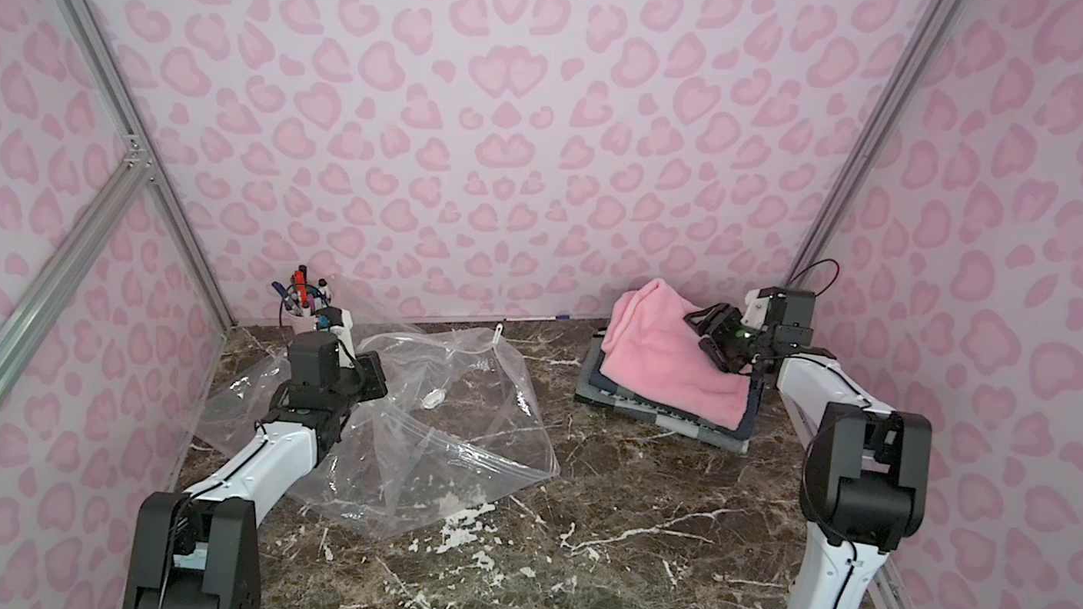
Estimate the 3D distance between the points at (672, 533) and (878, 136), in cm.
72.0
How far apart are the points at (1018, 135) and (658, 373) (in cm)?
55.1
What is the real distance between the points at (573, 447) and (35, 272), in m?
0.847
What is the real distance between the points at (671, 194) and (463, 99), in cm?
41.8
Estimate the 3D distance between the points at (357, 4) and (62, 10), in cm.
39.6
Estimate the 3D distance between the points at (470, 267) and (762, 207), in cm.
56.4
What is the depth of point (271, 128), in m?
0.951
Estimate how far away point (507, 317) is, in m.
1.254
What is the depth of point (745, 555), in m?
0.905
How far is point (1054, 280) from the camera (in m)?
0.685
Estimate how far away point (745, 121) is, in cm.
95.1
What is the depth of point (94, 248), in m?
0.806
